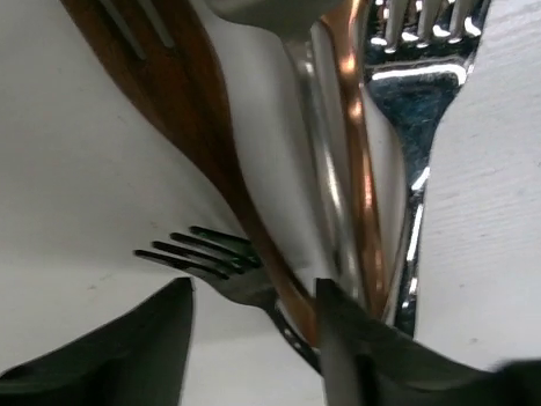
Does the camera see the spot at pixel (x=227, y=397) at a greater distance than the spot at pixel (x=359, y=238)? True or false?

True

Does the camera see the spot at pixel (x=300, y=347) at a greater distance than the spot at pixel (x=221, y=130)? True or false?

True

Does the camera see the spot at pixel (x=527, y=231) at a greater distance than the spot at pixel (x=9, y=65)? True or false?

True

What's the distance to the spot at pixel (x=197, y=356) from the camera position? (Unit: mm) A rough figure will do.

Around 194 mm

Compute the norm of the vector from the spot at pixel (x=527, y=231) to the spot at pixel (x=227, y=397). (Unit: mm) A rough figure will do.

Around 157 mm

